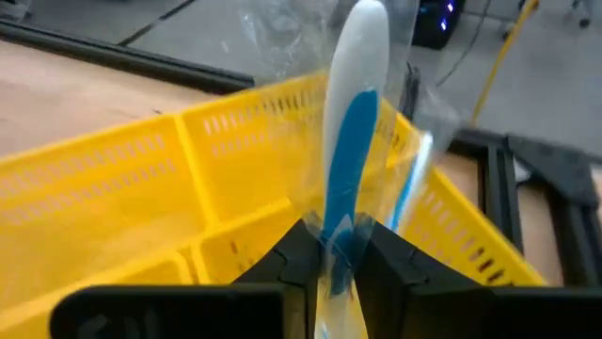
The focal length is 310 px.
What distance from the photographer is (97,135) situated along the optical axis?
0.22m

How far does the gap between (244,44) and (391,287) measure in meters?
2.26

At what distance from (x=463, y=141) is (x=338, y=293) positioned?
0.24m

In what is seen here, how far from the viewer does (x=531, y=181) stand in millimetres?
258

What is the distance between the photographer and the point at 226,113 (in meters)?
0.25

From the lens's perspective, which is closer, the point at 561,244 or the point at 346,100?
the point at 346,100

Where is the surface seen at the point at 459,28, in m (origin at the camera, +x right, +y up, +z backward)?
(1.186, 1.074, -2.282)

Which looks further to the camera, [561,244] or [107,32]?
[107,32]

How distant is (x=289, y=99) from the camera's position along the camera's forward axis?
261 millimetres

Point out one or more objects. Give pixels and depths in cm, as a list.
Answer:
- wrapped white-and-blue toothbrush (350, 141): 7.4 cm

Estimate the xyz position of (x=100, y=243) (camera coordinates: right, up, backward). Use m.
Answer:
(-0.152, -0.054, -0.225)

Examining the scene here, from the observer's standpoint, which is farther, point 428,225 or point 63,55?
point 63,55

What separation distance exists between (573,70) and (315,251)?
8.610 ft

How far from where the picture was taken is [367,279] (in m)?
0.08

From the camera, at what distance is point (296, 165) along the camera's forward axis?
0.27 metres

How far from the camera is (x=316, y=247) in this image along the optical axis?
0.255 ft

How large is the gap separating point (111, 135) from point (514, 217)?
0.31 meters

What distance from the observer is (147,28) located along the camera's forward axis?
223.9 cm
